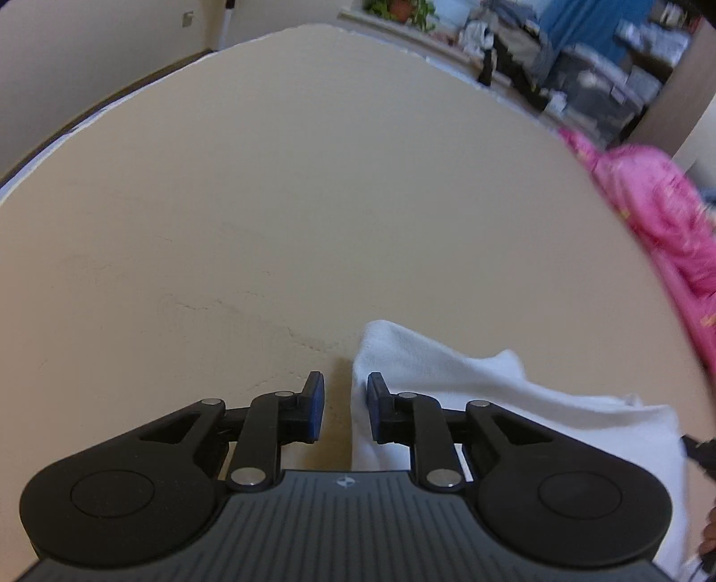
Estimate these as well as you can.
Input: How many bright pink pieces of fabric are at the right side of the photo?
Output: There is one bright pink piece of fabric.
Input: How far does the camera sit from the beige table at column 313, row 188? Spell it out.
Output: Twenty-nine centimetres.
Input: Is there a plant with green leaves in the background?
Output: Yes, there is a plant with green leaves at the top of the photo.
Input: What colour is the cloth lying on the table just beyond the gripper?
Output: White
